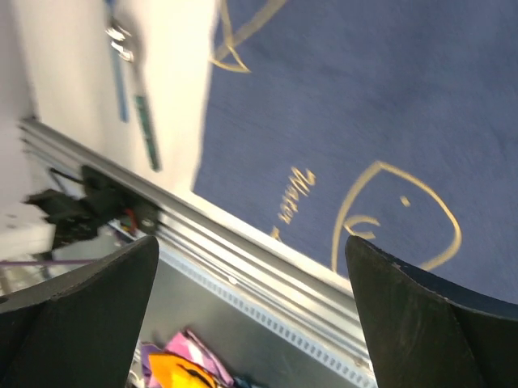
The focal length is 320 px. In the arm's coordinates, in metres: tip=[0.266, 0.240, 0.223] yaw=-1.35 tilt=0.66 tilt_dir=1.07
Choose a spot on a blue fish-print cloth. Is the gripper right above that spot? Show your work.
Blue fish-print cloth: at (367, 125)
Spot straight below the gripper: (358, 137)
Error right in the picture ≈ 0.007 m
Error up in the picture ≈ 0.013 m
Picture right, in the arm's axes = (cos(yaw), sin(yaw)) = (cos(-1.35), sin(-1.35)) = (0.219, -0.976)
Picture up, in the arm's axes = (-sin(yaw), cos(yaw)) = (0.976, 0.219)
Move = error right * picture right + error up * picture up = 0.007 * (0.219, -0.976) + 0.013 * (0.976, 0.219) = (0.014, -0.004) m
New position = tip + move = (0.266, 0.240) + (0.014, -0.004) = (0.280, 0.236) m
Length of the move = sqrt(0.014^2 + (-0.004)^2) = 0.015 m
Lined up (within 0.02 m)? 0.015 < 0.02, so yes
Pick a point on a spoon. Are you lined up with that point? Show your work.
Spoon: at (123, 42)
Spot straight below the gripper: (358, 137)
Error right in the picture ≈ -0.312 m
Error up in the picture ≈ 0.082 m
Picture right, in the arm's axes = (cos(yaw), sin(yaw)) = (cos(-1.35), sin(-1.35)) = (0.219, -0.976)
Picture up, in the arm's axes = (-sin(yaw), cos(yaw)) = (0.976, 0.219)
Move = error right * picture right + error up * picture up = -0.312 * (0.219, -0.976) + 0.082 * (0.976, 0.219) = (0.012, 0.322) m
New position = tip + move = (0.266, 0.240) + (0.012, 0.322) = (0.278, 0.562) m
Length of the move = sqrt(0.012^2 + 0.322^2) = 0.322 m
Lined up (within 0.02 m)? 0.322 >= 0.02, so no
